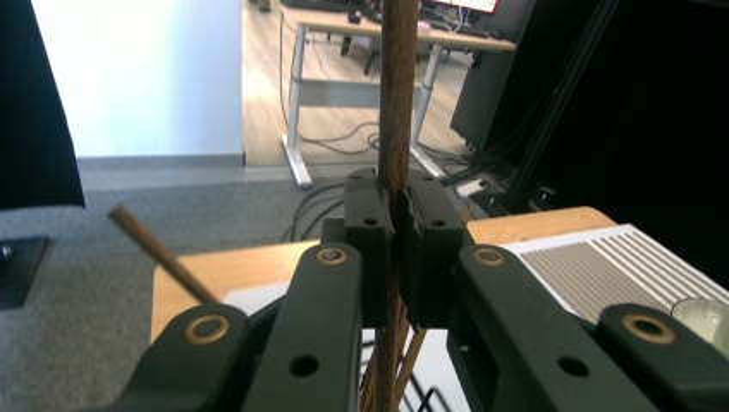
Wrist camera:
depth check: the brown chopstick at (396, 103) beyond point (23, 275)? No
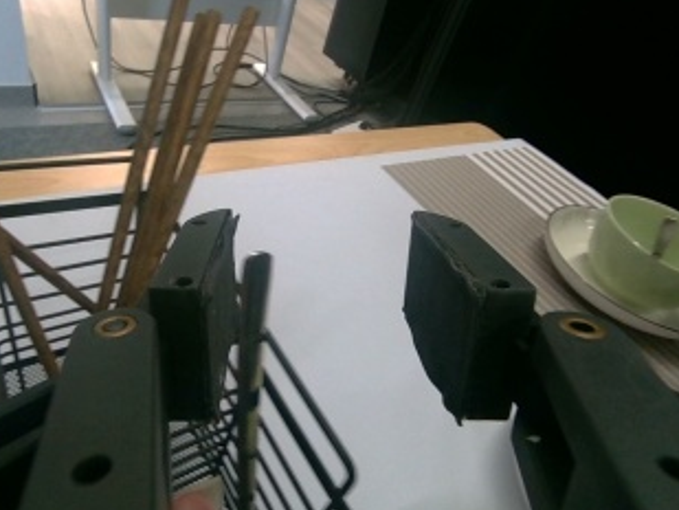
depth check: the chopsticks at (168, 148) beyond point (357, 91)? No
